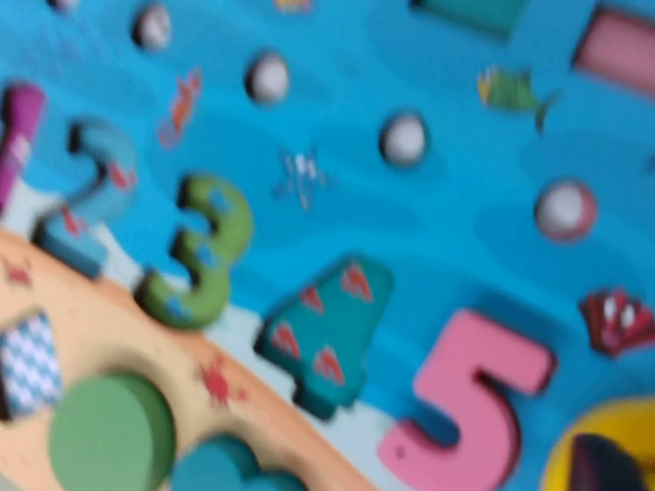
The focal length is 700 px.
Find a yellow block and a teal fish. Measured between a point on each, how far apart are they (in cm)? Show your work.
Yellow block: at (643, 426), depth ~ 12.9 cm
Teal fish: at (505, 90), depth ~ 15.4 cm
Offset across the image ~ 7.1 cm
Depth offset = 15.4 - 12.9 = 2.5 cm
Distance = sqrt(offset across the image**2 + depth offset**2) = sqrt(7.1**2 + 2.5**2) = 7.5 cm
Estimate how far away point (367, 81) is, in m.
0.165
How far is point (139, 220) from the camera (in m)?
0.188
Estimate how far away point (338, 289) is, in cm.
16.9
